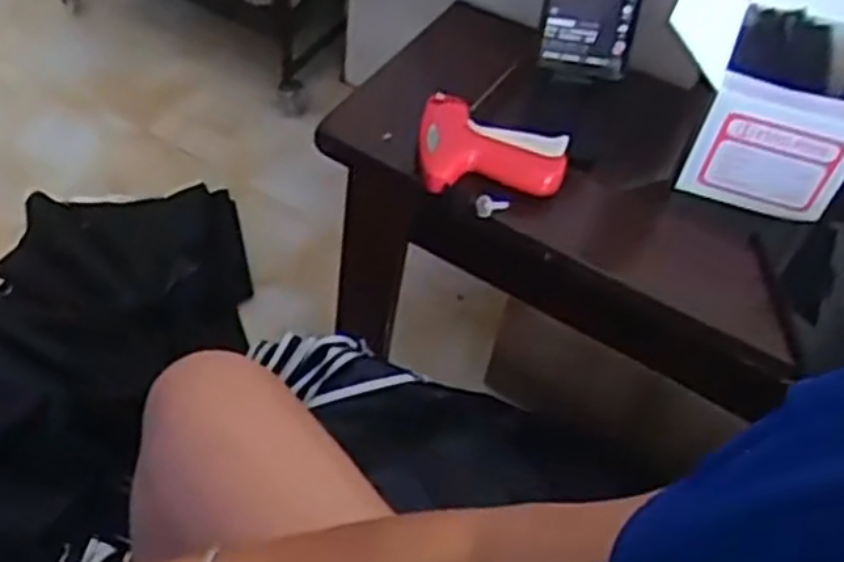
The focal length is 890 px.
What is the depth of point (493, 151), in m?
0.72
